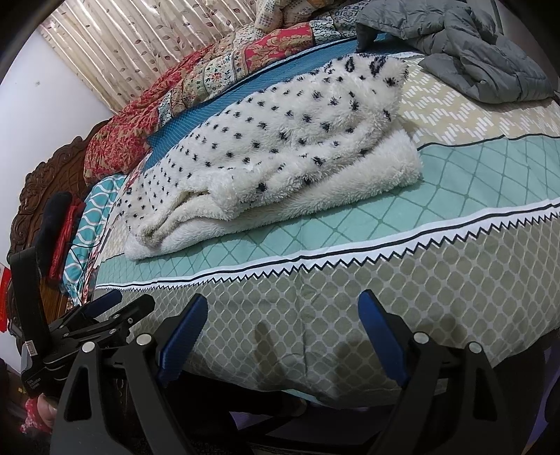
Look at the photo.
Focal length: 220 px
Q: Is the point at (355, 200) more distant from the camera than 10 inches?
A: No
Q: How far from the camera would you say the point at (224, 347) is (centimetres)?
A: About 17.1 centimetres from the camera.
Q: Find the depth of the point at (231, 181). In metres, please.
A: About 0.159 metres from the camera.
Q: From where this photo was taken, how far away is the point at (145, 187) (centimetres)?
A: Roughly 33.1 centimetres from the viewpoint.
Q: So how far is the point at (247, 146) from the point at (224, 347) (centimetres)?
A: The distance is about 19.8 centimetres.
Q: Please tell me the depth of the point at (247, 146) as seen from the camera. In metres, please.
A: Around 0.206 metres.
